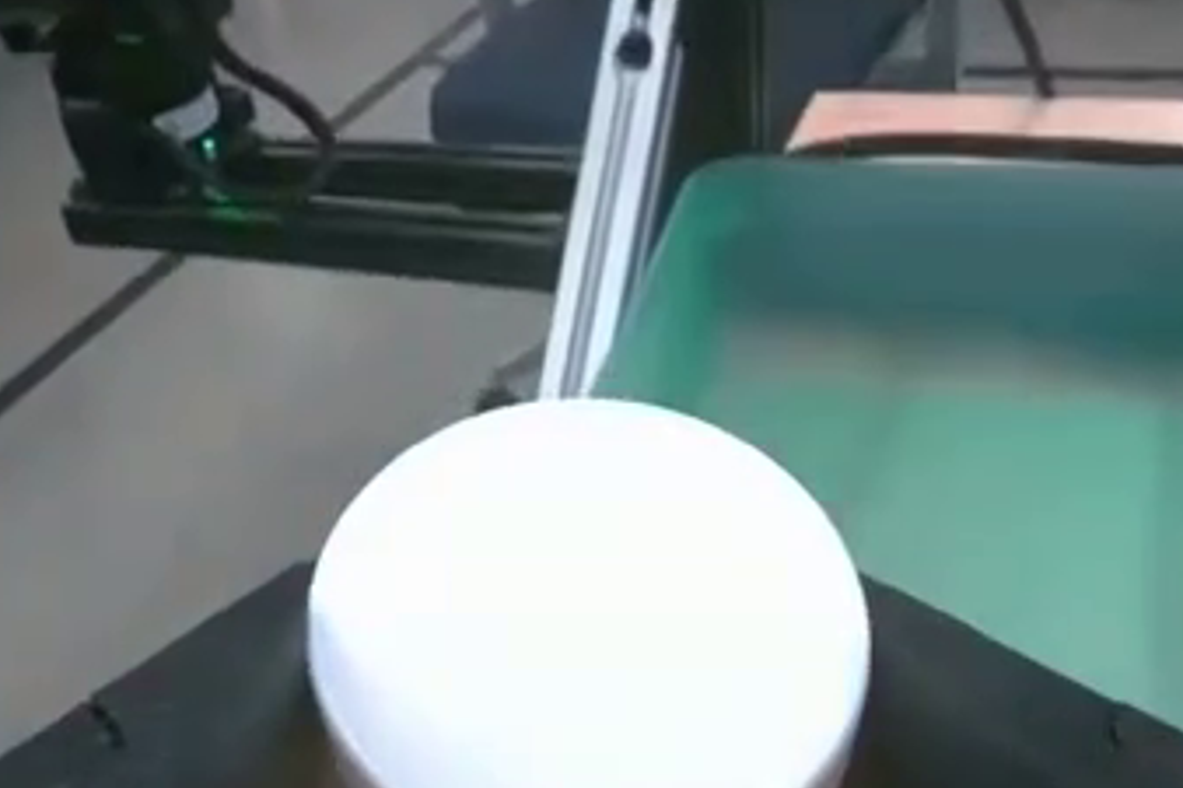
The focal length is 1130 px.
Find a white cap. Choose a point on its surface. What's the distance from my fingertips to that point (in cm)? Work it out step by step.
Where the fingertips would meet: pixel (565, 601), depth ≈ 10.9 cm
White cap: pixel (589, 632), depth ≈ 8.6 cm
Ahead = object depth - fingertip depth = 8.6 - 10.9 = -2.3 cm
Right of the fingertips ≈ 0.0 cm
Down from the fingertips ≈ -0.2 cm
Total distance = √(ahead² + right² + down²) = √((-2.3)² + 0.0² + (-0.2)²) = 2.3 cm
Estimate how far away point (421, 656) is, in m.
0.085
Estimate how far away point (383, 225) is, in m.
0.440
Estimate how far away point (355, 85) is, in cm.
261.7
